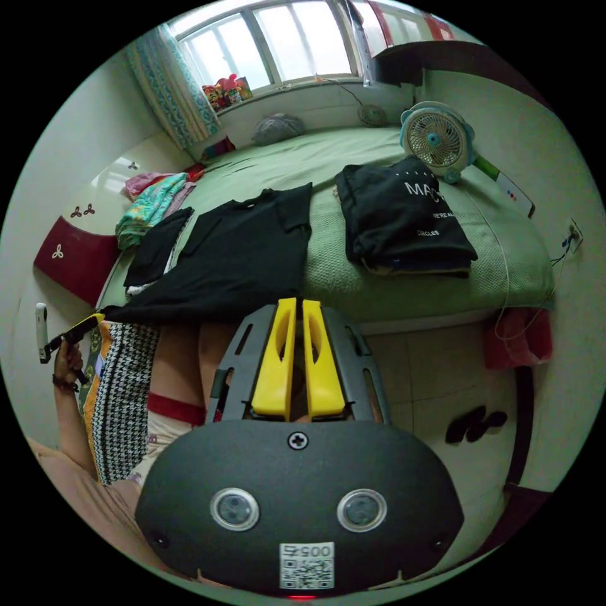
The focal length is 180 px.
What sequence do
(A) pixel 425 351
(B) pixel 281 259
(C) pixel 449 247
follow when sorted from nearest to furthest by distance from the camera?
1. (C) pixel 449 247
2. (B) pixel 281 259
3. (A) pixel 425 351

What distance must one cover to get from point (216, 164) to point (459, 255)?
5.964ft

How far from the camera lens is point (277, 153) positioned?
90.8cm

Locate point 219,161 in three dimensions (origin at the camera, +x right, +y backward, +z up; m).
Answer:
(-0.764, -1.157, 1.314)

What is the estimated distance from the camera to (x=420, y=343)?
0.74m

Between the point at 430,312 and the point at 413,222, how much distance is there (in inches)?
8.35

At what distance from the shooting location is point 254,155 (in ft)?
3.26

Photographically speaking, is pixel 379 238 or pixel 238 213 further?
pixel 238 213

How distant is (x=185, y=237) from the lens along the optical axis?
617 millimetres

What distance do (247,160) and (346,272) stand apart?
1.24 metres

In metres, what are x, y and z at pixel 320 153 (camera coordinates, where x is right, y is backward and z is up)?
(0.084, -0.742, 0.836)

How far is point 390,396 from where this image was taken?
2.196 feet

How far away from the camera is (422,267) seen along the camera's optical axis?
0.964 ft

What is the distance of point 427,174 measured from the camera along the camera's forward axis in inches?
12.88

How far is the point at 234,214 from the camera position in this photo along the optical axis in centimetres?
58.7

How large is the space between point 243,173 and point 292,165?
0.33 meters

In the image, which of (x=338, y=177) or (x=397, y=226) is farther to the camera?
(x=338, y=177)

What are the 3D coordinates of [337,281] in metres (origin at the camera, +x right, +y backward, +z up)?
(0.072, -0.385, 0.060)

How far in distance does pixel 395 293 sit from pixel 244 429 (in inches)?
15.31

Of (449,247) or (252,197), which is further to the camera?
(252,197)

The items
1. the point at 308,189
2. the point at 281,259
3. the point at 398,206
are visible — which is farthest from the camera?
the point at 308,189

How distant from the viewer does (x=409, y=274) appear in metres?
0.34

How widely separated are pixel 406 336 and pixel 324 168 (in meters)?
0.84
